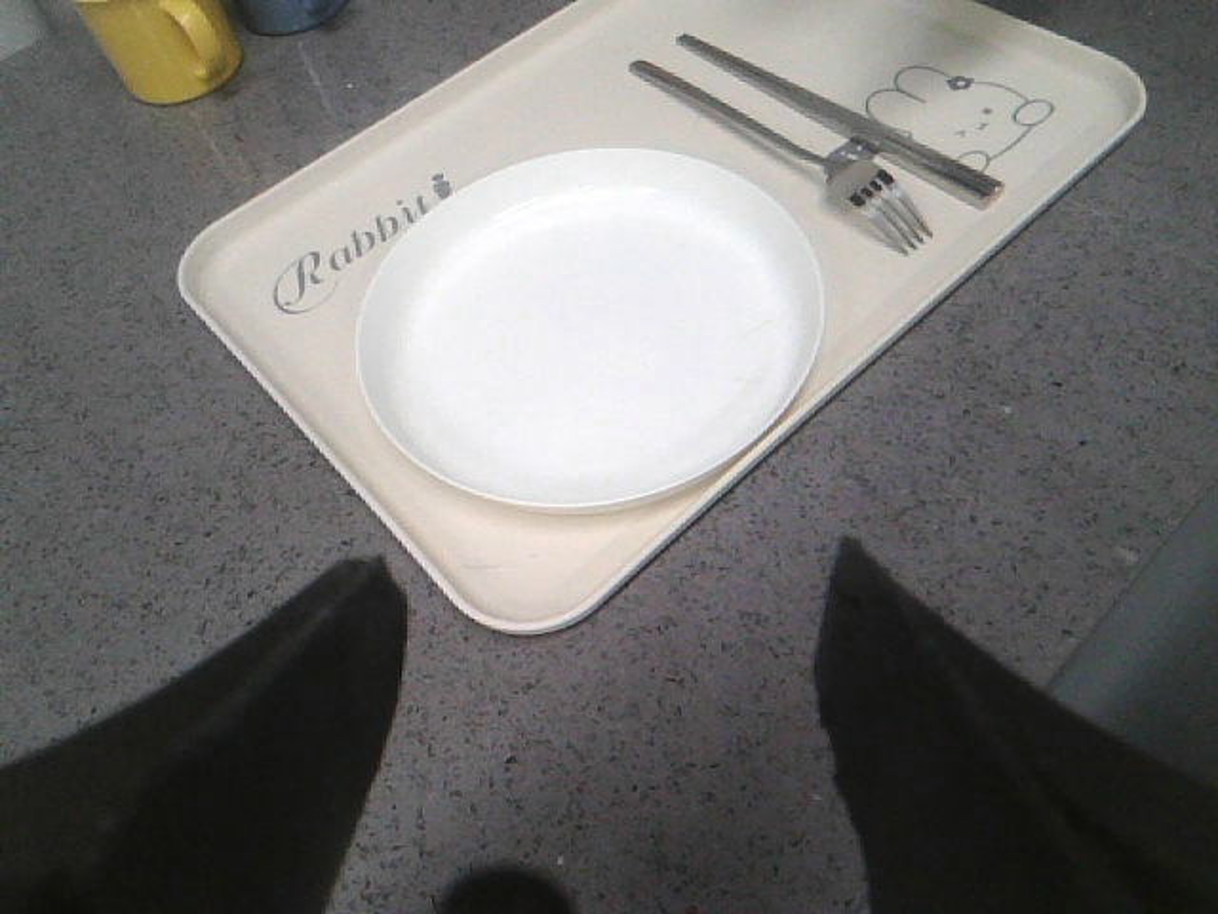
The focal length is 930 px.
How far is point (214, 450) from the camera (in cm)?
37.3
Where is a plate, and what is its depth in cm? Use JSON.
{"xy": [590, 328], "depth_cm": 38.0}
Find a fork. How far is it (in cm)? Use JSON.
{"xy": [861, 189], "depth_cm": 39.1}
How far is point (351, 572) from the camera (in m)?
0.105
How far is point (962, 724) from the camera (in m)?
0.083
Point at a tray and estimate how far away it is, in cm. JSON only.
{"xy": [276, 275], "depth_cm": 42.5}
